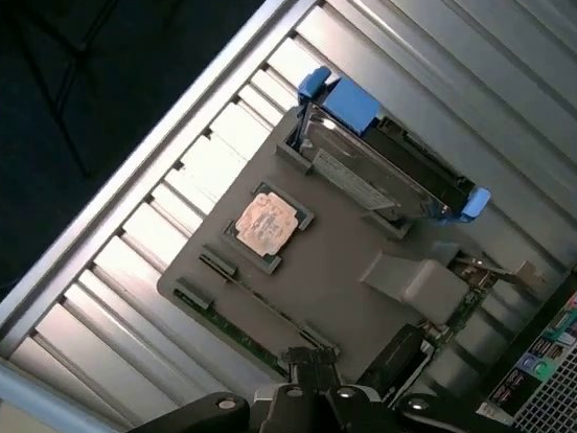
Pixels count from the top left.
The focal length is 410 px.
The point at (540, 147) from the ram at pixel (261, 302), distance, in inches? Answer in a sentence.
Between the point at (540, 147) and the ram at pixel (261, 302), the distance is 11.5 inches.
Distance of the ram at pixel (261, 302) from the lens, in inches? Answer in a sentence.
The camera is separated from the ram at pixel (261, 302) by 13.6 inches.
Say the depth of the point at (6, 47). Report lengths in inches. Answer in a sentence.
The picture puts the point at (6, 47) at a depth of 47.5 inches.
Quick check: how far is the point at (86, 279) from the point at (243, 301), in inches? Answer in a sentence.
A straight line from the point at (86, 279) to the point at (243, 301) would be 5.7 inches long.
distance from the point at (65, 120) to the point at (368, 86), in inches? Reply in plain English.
Straight-line distance, the point at (65, 120) to the point at (368, 86): 43.2 inches.
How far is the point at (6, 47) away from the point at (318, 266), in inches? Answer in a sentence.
The distance of the point at (6, 47) from the point at (318, 266) is about 52.0 inches.
